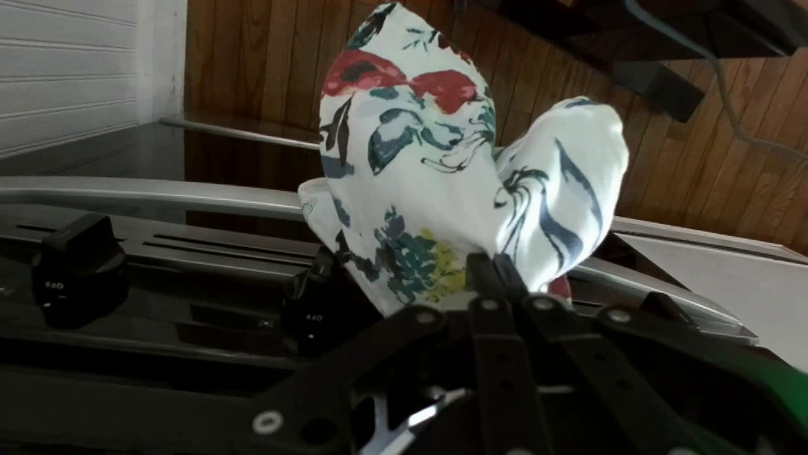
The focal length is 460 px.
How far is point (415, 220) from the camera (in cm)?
17.1
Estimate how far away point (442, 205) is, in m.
0.166
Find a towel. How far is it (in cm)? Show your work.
Pixel: (409, 170)
Edges: (319, 125), (589, 255)
Apparent size = √((589 − 319)² + (255 − 125)²) = 300 px
True size ≈ 11.3 cm
Distance from the camera = focal length × true size ÷ apparent size = 460 × 11.3 ÷ 300 = 17.3 cm
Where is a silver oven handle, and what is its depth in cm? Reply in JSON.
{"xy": [151, 190], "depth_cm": 36.2}
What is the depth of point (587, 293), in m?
0.398
